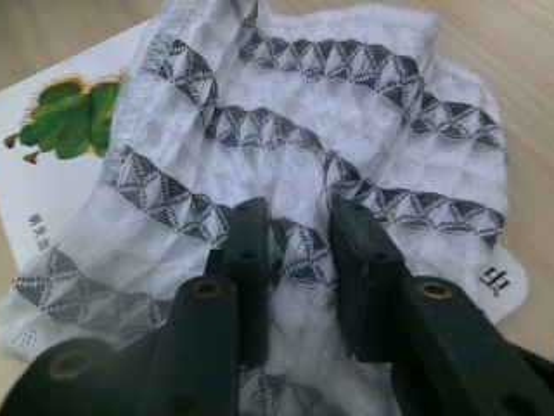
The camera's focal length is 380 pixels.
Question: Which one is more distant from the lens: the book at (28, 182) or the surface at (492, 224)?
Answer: book at (28, 182)

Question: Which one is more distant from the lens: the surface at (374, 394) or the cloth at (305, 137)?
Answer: cloth at (305, 137)

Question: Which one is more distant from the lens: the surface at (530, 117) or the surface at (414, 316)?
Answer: surface at (530, 117)

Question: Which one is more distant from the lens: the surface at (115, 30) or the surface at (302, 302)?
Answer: surface at (115, 30)

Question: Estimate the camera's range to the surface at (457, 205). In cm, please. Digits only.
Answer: 10.2

